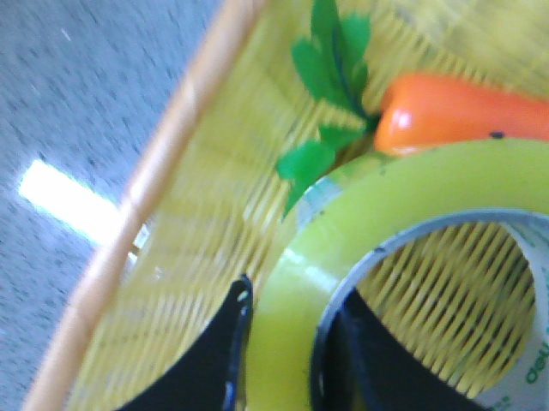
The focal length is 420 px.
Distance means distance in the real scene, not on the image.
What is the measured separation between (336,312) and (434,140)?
105 mm

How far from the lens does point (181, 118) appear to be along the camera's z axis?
15.4cm

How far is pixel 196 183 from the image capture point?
169 millimetres

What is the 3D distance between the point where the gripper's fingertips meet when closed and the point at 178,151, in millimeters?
72

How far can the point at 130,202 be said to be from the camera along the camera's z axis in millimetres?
156

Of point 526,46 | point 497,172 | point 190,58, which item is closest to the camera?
point 497,172

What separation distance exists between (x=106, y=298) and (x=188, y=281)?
0.04 meters

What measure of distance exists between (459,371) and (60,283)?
8.05 inches

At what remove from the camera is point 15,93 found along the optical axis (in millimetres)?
227

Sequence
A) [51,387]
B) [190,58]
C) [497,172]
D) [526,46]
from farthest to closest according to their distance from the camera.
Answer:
[190,58] > [526,46] > [51,387] > [497,172]

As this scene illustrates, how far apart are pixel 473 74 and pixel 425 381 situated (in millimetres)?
170

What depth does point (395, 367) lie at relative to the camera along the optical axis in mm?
73

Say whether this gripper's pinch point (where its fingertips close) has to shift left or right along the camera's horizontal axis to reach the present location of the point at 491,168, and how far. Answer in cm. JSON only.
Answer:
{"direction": "right", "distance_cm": 4.2}

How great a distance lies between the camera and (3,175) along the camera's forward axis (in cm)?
22.7

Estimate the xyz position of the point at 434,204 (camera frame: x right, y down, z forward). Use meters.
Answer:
(0.031, 0.002, 0.085)

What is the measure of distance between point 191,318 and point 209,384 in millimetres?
133

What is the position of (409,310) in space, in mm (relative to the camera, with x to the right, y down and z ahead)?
(63, 55, 203)

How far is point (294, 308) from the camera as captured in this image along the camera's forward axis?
0.09m

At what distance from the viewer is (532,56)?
18.6 cm

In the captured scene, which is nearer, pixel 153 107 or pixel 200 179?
pixel 200 179

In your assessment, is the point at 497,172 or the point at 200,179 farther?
the point at 200,179

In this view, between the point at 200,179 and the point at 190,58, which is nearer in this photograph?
the point at 200,179

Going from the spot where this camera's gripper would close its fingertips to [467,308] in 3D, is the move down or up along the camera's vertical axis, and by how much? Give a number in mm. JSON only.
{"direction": "down", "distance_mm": 20}

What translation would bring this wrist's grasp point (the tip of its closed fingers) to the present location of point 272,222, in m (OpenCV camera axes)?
(-0.003, -0.019, 0.092)

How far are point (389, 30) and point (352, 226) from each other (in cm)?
14.4

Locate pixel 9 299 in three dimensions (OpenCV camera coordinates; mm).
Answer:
(-143, 55, 226)

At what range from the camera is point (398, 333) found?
0.20 m
